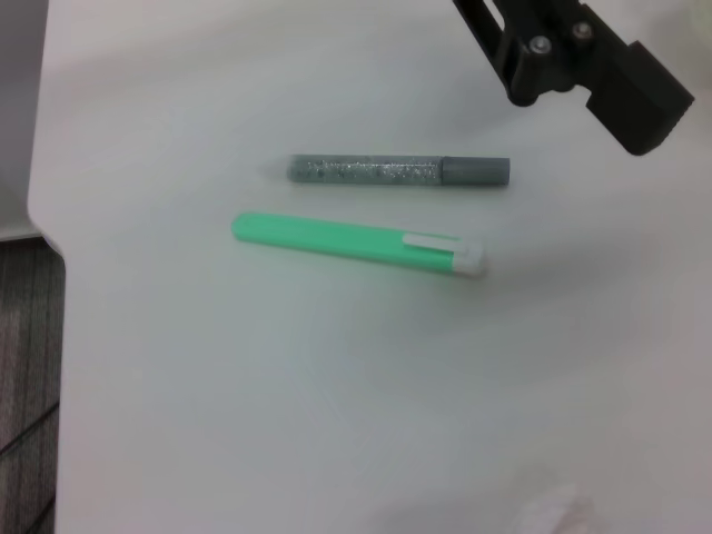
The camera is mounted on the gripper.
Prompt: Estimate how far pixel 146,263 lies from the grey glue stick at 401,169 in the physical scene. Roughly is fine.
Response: about 14 cm

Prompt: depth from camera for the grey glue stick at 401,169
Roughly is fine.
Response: about 34 cm

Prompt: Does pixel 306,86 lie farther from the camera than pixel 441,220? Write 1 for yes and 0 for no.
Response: 1

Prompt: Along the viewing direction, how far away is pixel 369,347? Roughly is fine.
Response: about 29 cm

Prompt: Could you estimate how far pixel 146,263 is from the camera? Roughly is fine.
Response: about 34 cm

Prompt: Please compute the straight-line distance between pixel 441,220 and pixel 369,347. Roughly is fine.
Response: about 8 cm

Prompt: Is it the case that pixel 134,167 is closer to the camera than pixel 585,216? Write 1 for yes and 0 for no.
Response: 0

